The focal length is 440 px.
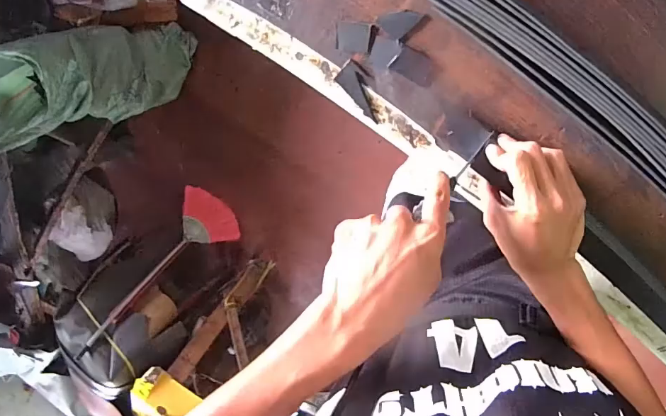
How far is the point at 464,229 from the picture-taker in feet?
1.660

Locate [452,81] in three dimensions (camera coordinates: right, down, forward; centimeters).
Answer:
(10.5, -11.7, 37.6)

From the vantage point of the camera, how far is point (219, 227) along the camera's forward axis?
1.741 metres

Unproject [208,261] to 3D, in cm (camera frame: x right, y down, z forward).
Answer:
(-55.6, 22.6, 187.2)

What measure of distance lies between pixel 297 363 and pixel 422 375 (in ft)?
0.315

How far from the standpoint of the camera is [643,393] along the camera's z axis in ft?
0.933

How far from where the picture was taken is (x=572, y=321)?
0.326m

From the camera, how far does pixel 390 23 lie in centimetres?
36.8

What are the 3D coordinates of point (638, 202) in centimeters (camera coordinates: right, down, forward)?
(28.8, -1.0, 34.1)

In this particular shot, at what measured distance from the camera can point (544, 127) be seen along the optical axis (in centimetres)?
35.6

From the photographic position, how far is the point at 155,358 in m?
1.431

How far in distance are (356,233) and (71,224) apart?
7.507ft

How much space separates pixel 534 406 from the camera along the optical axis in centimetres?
23.1

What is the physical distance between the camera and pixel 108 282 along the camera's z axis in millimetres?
2198

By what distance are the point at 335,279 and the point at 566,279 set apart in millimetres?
204

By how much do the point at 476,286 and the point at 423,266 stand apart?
159mm
